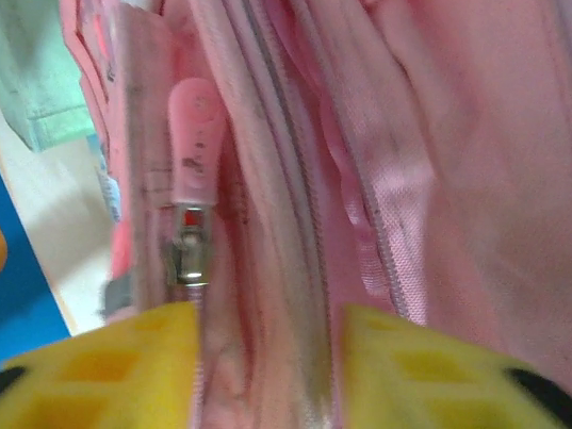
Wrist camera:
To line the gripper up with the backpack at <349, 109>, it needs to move 22 millimeters to the right.
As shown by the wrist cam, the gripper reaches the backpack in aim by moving up.
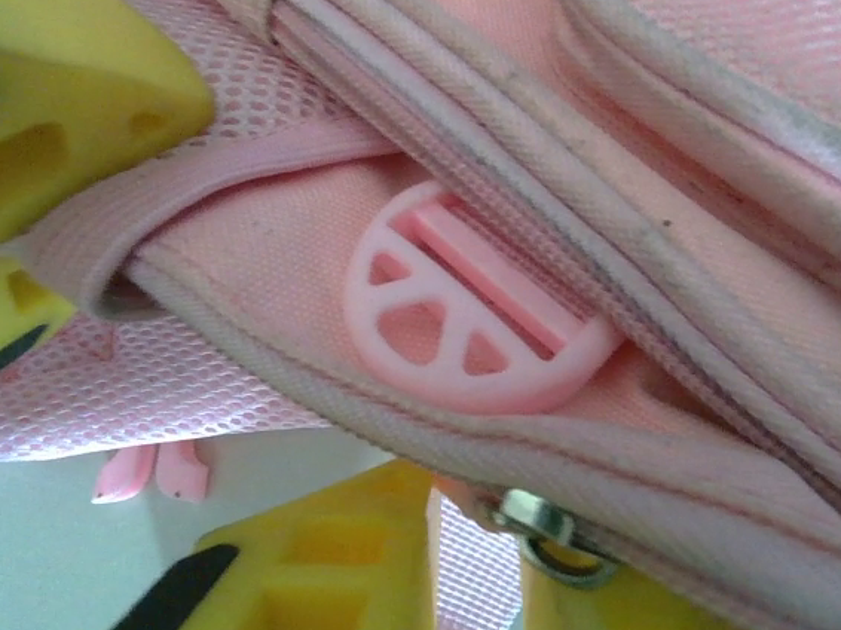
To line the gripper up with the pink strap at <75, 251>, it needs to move 47 millimeters to the left.
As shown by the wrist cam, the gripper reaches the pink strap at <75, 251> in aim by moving up.
